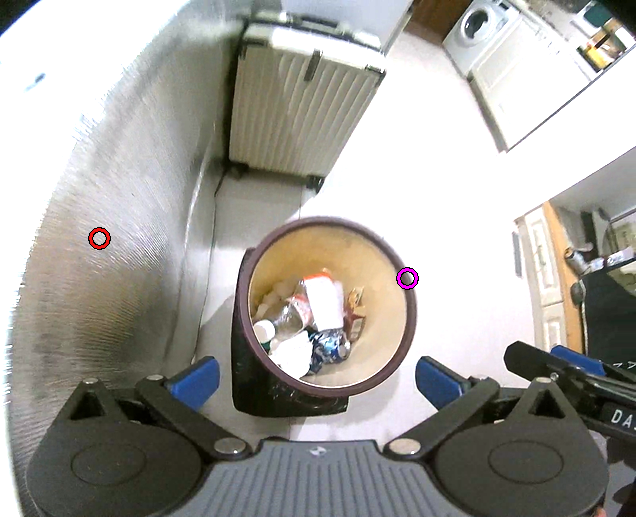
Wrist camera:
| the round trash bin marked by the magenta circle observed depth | 17 inches |
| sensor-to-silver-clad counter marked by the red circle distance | 7 inches |
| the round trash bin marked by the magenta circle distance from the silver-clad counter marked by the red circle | 15 inches |
